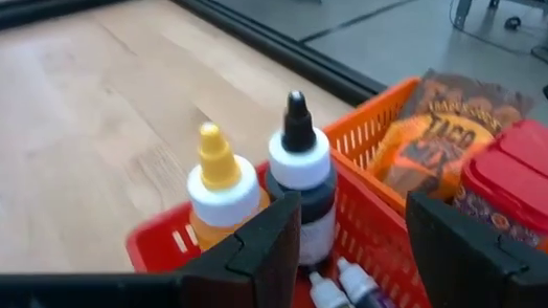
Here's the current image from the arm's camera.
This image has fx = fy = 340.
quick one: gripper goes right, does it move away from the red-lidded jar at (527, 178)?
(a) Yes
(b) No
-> b
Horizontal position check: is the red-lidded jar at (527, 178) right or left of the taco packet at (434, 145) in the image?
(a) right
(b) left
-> a
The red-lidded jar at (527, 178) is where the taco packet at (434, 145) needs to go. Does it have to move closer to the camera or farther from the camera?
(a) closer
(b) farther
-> a
